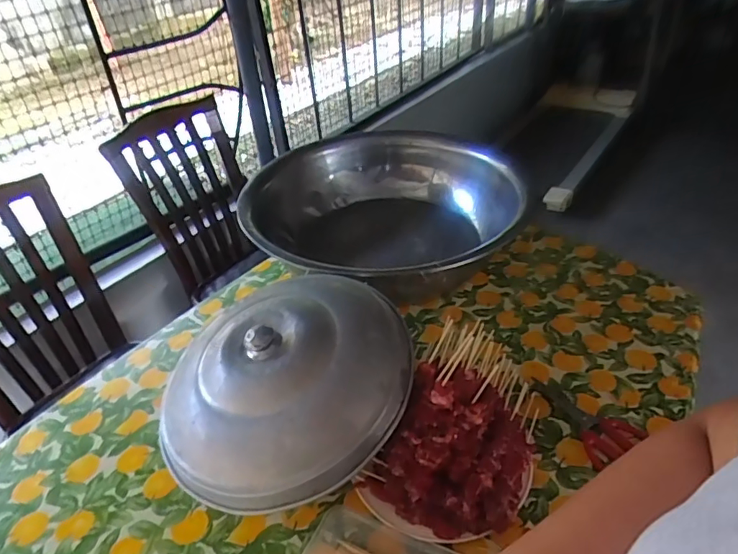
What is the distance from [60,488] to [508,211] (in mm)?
984

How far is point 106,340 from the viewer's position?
4.698 feet

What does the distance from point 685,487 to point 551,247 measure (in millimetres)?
873

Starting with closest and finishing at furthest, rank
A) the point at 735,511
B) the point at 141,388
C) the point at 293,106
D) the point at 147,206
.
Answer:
the point at 735,511
the point at 141,388
the point at 147,206
the point at 293,106

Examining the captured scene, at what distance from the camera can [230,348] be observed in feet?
2.34

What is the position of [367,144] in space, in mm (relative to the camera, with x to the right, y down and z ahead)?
(-5, -351, 1369)

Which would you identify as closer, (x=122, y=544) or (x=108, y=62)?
(x=122, y=544)

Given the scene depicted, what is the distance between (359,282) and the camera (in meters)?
0.83

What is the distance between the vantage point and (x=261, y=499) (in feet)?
1.99

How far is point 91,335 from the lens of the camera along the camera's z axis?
1402 millimetres

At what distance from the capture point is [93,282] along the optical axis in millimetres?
1368

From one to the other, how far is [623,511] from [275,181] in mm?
1035

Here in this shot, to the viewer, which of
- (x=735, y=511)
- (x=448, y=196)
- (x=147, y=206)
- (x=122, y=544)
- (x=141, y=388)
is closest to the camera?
(x=735, y=511)

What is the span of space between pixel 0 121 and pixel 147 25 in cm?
48.1

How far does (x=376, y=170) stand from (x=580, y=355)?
2.103 ft

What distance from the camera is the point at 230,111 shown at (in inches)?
74.25

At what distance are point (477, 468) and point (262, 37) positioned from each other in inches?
66.90

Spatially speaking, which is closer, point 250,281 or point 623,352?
point 623,352

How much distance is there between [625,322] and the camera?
3.192 feet

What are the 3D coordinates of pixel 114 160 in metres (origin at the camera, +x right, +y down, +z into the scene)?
(-0.695, -0.319, 1.408)

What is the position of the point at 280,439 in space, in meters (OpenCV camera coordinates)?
(-0.103, 0.189, 0.601)

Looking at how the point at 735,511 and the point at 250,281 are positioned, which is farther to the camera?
the point at 250,281

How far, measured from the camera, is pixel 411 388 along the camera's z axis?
68.9cm
